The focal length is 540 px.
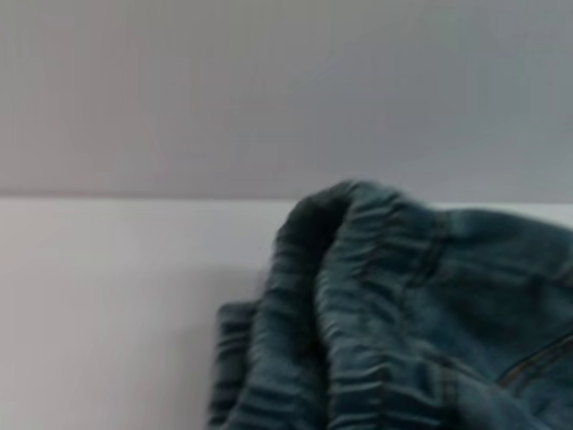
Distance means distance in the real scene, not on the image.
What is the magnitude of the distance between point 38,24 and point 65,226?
0.103m

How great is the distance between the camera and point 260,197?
1.108 ft

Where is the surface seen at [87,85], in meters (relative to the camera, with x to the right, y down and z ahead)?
(-0.097, -0.067, 0.277)

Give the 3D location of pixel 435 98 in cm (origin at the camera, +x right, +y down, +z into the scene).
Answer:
(8.8, -6.7, 31.0)

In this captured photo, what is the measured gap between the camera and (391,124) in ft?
1.044

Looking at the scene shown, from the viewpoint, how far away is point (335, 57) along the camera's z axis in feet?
0.930

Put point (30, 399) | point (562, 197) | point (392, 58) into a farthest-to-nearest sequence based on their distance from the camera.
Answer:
point (562, 197) → point (392, 58) → point (30, 399)

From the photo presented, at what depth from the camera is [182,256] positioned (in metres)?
0.292

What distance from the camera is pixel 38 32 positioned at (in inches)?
10.07

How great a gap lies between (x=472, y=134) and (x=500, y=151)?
2.7cm

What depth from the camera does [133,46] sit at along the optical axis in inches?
10.46

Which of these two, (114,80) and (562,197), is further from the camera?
(562,197)

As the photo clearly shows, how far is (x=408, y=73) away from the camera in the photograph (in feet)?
0.973

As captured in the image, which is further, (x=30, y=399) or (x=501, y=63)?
(x=501, y=63)

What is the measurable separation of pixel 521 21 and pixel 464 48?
0.031m

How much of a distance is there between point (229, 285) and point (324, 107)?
4.38 inches

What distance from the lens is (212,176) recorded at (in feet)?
1.066

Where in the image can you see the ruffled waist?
(358, 296)
